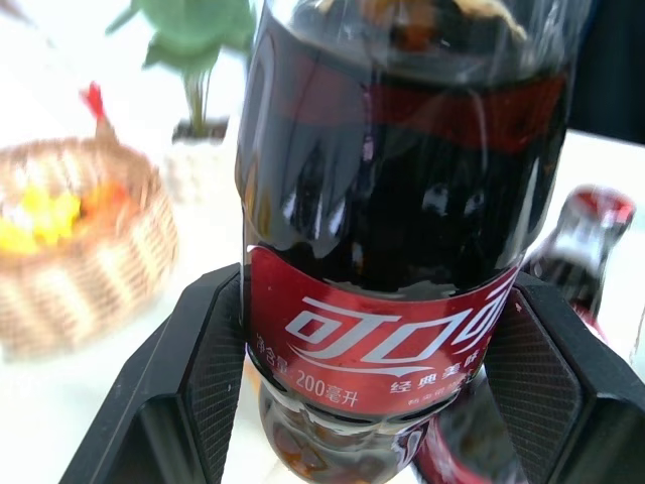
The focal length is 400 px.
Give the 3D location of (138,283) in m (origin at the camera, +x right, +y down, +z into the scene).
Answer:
(-0.156, 0.035, 0.341)

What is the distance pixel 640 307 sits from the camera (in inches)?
14.18

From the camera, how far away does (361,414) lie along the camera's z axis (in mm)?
73

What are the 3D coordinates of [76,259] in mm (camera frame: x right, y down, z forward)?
(-179, 12, 290)

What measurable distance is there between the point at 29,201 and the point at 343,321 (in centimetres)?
44.3

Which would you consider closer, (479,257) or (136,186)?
(479,257)

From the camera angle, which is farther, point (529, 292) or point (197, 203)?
point (197, 203)

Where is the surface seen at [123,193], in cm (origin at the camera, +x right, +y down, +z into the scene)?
(-19.2, -4.9, 38.6)

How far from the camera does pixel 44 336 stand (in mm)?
314

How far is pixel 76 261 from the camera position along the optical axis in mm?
290

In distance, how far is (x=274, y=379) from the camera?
7.8 cm

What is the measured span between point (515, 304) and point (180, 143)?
433 millimetres

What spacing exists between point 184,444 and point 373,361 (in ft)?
0.107

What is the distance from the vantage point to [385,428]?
77mm

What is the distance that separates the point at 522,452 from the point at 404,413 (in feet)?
0.076

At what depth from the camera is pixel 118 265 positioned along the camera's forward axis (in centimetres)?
31.7

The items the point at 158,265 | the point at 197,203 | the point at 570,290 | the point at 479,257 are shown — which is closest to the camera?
the point at 479,257

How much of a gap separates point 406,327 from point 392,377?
11mm

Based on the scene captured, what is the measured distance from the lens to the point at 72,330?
0.320 m

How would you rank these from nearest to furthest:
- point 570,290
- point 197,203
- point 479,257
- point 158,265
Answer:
point 479,257, point 570,290, point 158,265, point 197,203

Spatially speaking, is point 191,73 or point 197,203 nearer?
point 191,73

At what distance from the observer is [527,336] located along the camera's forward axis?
7.3 centimetres

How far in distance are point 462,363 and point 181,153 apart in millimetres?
422
